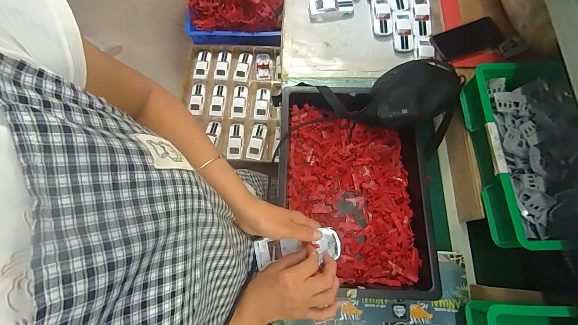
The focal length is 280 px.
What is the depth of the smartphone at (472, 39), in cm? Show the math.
Opposite edges: (436, 50), (499, 29)
Physical size across the view ≈ 15.9 cm
Apparent size = √((499 − 436)² + (50 − 29)²) = 66 px
Distance = focal length × physical size ÷ apparent size = 280 × 15.9 ÷ 66 = 67.5 cm
